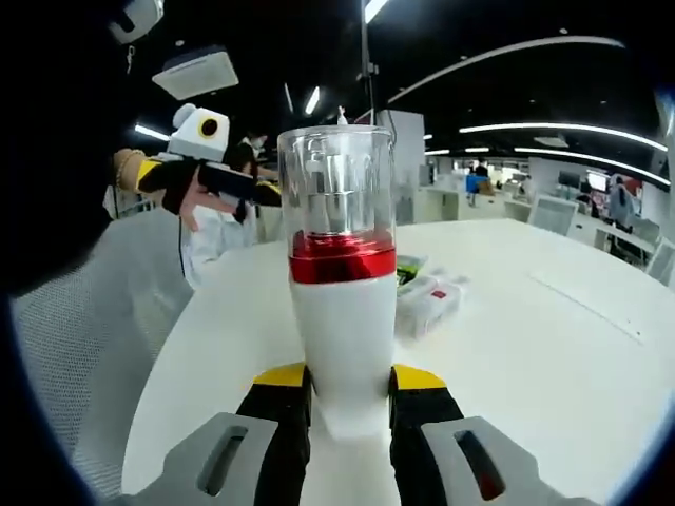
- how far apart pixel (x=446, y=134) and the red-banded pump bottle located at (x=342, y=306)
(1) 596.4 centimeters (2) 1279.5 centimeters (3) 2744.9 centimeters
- 1
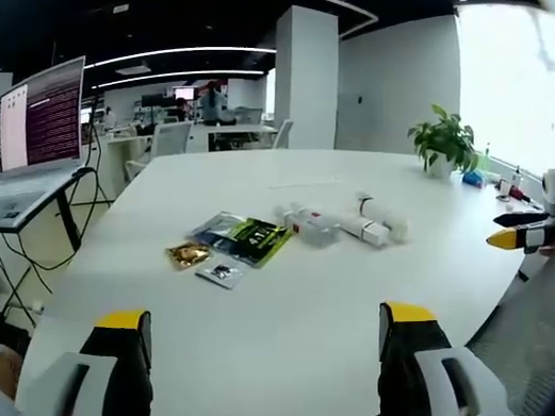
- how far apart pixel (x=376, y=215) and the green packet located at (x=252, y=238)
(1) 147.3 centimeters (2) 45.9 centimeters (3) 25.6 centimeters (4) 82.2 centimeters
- 3
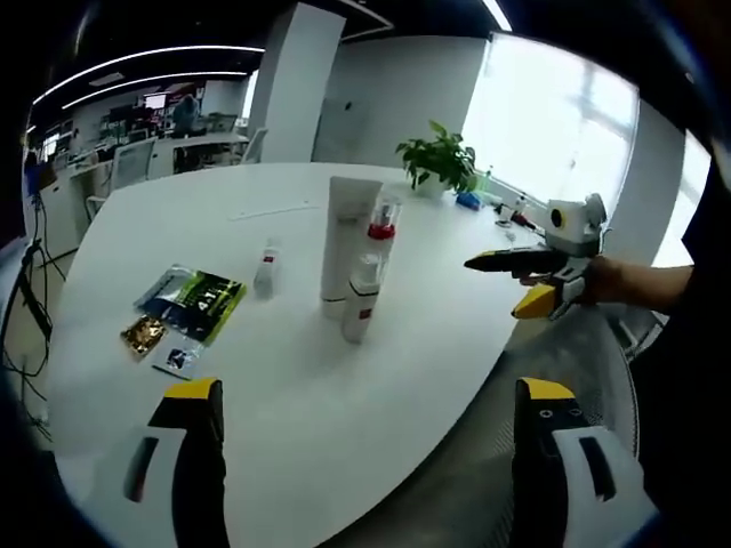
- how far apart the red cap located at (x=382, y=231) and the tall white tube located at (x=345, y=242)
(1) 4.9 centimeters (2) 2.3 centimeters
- 1
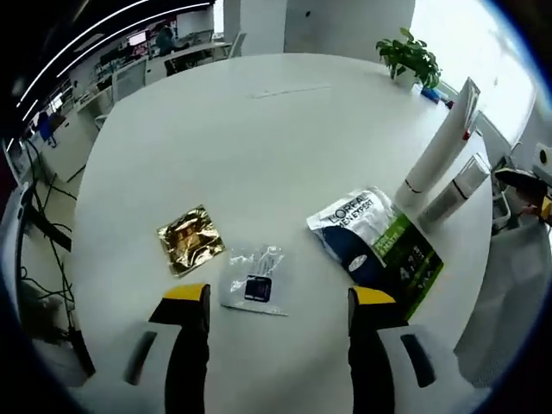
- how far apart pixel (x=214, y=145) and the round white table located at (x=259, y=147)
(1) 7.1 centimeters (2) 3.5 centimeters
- 1
